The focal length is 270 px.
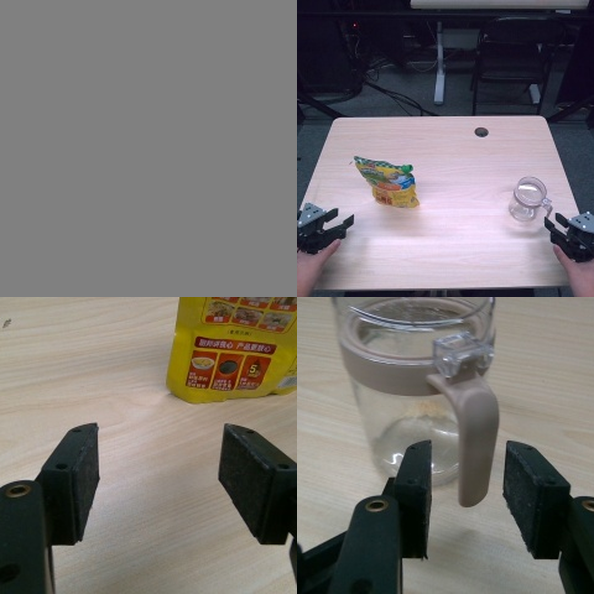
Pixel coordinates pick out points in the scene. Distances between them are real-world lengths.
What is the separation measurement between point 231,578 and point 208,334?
0.14 metres

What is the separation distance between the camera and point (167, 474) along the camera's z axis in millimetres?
167

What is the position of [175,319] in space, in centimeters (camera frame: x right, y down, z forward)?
(2.7, -12.9, 27.6)

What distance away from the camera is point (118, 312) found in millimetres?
276

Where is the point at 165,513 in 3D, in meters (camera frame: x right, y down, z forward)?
(0.009, 0.039, 0.152)

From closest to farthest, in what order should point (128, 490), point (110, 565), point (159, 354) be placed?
1. point (110, 565)
2. point (128, 490)
3. point (159, 354)

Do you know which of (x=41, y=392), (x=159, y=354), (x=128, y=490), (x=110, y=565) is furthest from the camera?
(x=159, y=354)

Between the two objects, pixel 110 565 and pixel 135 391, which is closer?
pixel 110 565

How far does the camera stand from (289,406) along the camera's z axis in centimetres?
21.3

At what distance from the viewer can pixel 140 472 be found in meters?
0.17

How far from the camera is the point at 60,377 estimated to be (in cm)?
21.1

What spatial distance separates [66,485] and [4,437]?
0.12 m

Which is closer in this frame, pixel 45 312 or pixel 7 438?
pixel 7 438

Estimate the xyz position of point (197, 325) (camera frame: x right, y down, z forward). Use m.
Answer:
(0.029, -0.072, 0.163)

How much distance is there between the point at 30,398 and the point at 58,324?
101mm

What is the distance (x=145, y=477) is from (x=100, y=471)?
0.091 feet

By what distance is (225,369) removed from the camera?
183mm

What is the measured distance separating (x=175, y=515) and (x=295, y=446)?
0.10m

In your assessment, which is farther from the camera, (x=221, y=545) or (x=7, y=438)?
(x=7, y=438)

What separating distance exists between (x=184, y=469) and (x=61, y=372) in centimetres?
12.6

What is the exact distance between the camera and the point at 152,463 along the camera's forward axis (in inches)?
6.74

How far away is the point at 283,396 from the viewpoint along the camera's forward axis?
0.22 metres

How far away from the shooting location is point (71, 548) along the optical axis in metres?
0.14
